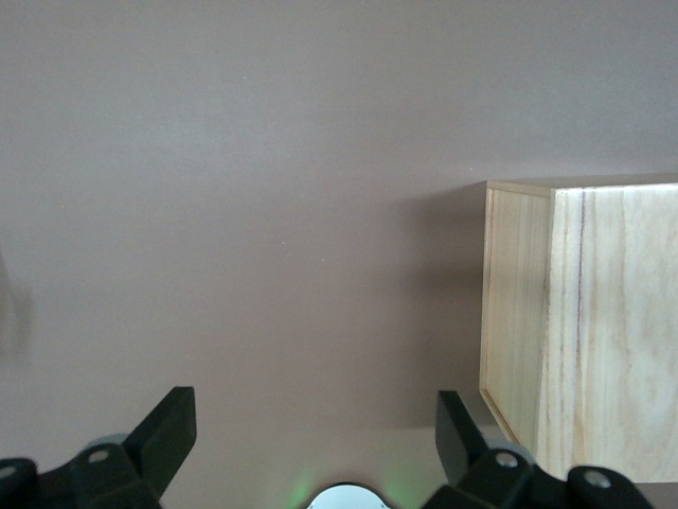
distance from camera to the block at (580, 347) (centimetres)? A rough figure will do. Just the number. 44
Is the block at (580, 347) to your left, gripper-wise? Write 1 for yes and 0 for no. 0
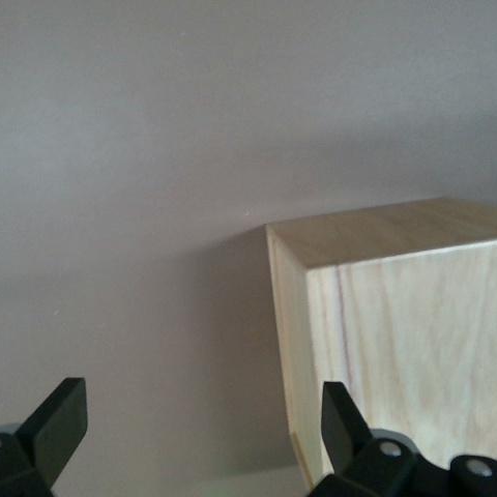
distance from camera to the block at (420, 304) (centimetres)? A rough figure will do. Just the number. 37
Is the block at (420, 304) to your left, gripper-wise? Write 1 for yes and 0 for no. 0
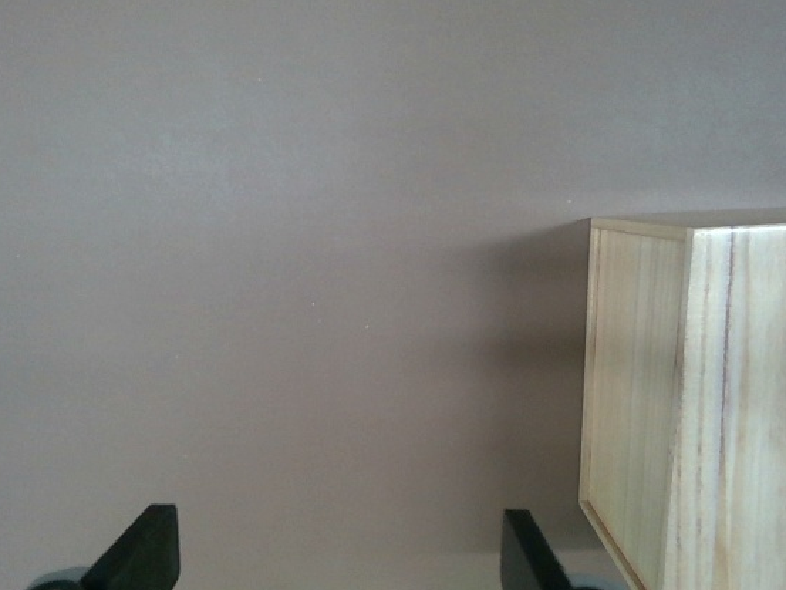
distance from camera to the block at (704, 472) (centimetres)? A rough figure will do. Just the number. 43
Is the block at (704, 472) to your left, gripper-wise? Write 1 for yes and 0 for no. 0
